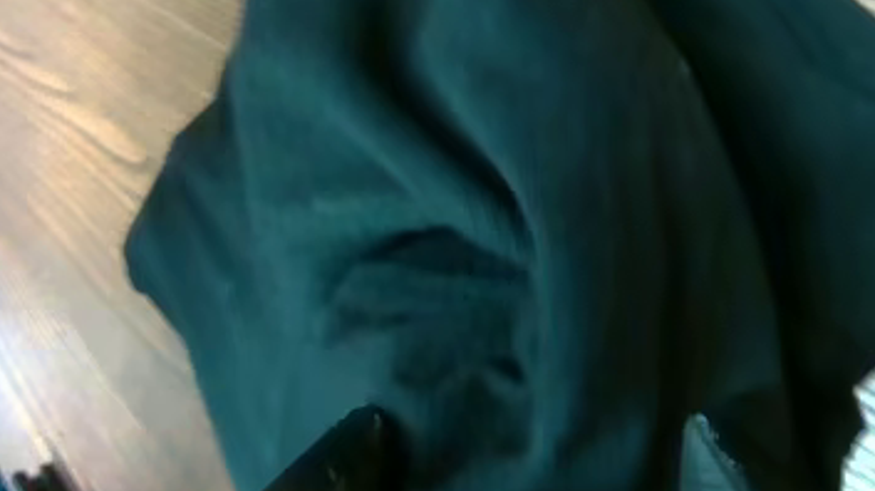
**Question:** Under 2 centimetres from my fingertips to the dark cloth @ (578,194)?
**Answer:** Nope

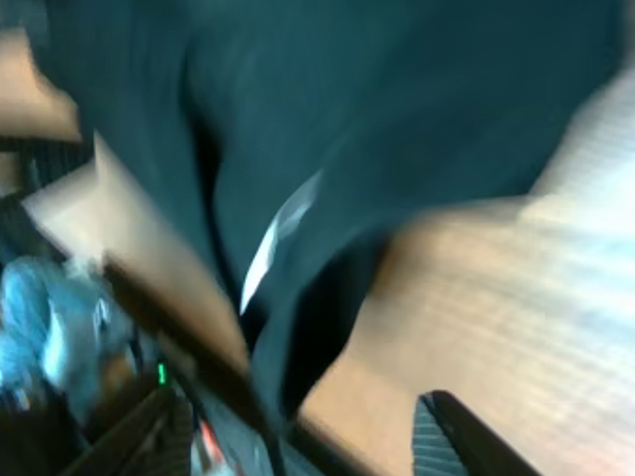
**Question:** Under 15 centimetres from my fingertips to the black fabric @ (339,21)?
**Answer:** Yep

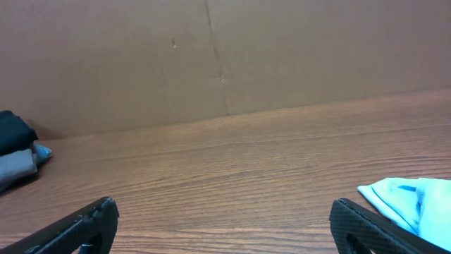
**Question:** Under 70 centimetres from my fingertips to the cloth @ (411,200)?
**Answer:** Yep

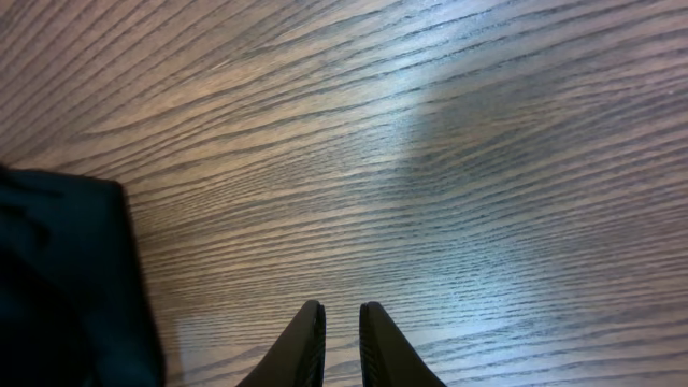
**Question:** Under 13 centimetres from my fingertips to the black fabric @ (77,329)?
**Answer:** Nope

